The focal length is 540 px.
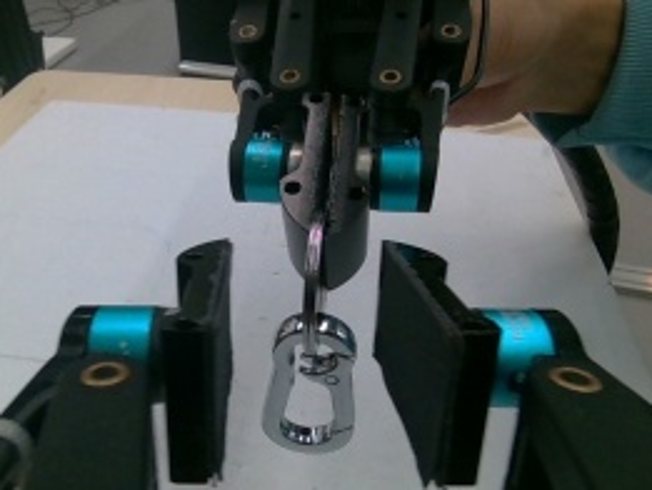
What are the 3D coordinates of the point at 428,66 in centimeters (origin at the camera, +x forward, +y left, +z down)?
(15.0, -2.7, -4.8)

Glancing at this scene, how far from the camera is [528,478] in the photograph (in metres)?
0.07

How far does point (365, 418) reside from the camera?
292mm

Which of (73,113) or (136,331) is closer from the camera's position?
(136,331)

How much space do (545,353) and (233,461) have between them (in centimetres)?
22.1

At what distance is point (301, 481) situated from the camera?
0.26 m

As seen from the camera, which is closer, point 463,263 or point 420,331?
point 420,331

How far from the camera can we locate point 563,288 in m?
0.39

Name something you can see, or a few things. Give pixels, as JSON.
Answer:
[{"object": "carabiner", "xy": [311, 383]}]

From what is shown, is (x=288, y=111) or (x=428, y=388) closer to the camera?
(x=428, y=388)

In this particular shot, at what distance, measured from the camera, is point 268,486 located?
256 millimetres

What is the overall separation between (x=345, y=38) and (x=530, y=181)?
37.7cm

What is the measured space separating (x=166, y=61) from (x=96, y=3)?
3.282 ft

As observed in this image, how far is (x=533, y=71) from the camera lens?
0.774 feet

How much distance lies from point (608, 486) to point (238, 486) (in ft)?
0.76

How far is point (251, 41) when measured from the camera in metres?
0.15

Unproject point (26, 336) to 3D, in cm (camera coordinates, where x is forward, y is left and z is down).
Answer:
(30.9, 18.4, 5.6)

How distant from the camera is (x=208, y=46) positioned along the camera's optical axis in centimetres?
220.5
